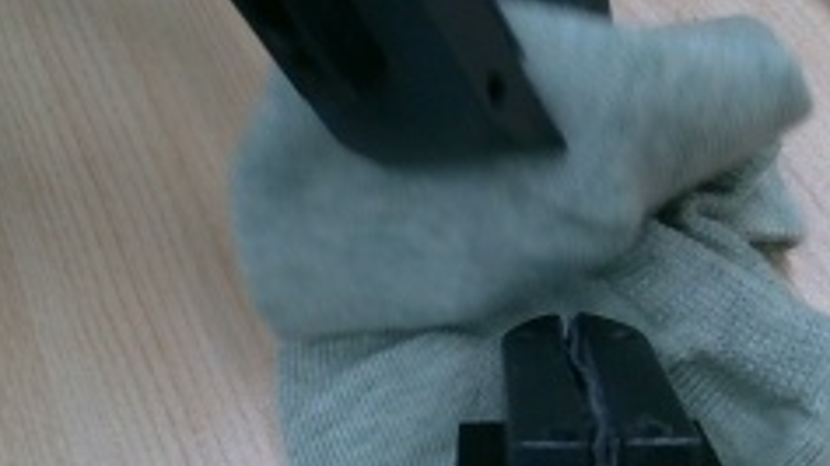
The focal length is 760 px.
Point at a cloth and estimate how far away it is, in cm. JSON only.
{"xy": [572, 229], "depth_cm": 7.8}
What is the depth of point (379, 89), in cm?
6.5
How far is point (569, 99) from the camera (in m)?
0.071
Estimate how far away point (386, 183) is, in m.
0.080
